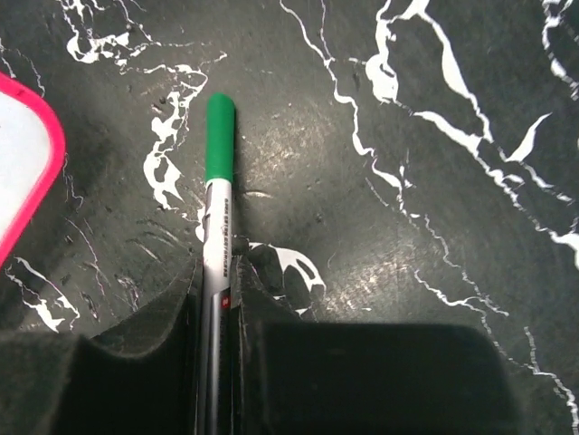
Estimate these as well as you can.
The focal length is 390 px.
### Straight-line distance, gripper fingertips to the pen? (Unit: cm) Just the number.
5.6

